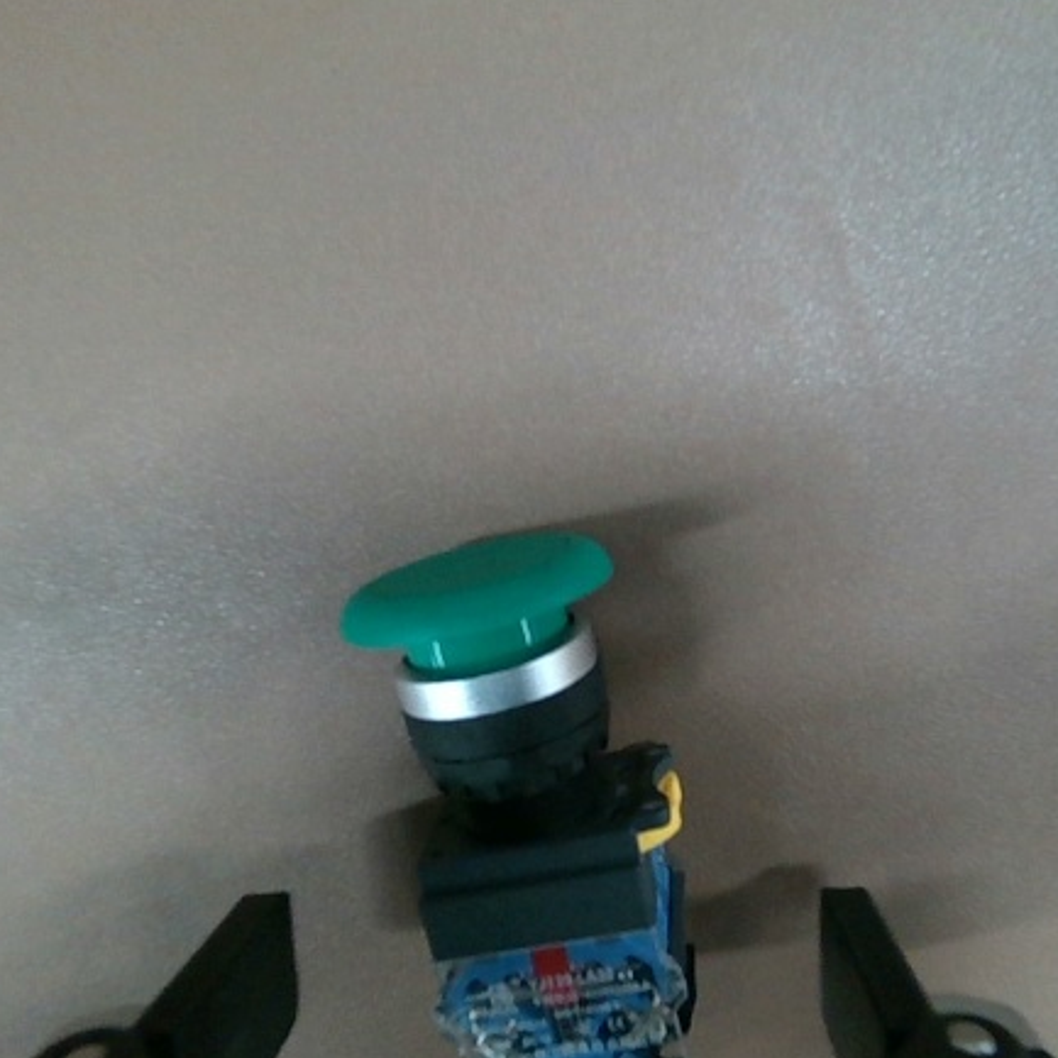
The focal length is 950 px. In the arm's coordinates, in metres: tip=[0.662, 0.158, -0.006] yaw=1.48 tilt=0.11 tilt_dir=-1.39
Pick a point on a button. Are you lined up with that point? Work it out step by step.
Button: at (531, 809)
Going straight down, the gripper lands at: (557, 912)
Offset right in the picture ≈ 0.001 m
Offset up in the picture ≈ 0.030 m
Picture right, in the arm's axes = (cos(yaw), sin(yaw)) = (cos(1.48), sin(1.48)) = (0.091, 0.996)
Picture up, in the arm's axes = (-sin(yaw), cos(yaw)) = (-0.996, 0.091)
Move = offset right · picture right + offset up · picture up = 0.001 · (0.091, 0.996) + 0.030 · (-0.996, 0.091) = (-0.030, 0.004) m
Goal = tip + move = (0.662, 0.158) + (-0.030, 0.004) = (0.632, 0.162) m
Length of the move = √((-0.030)² + 0.004²) = 0.030 m
Lined up (within 0.02 m)? 0.030 ≥ 0.02, so no
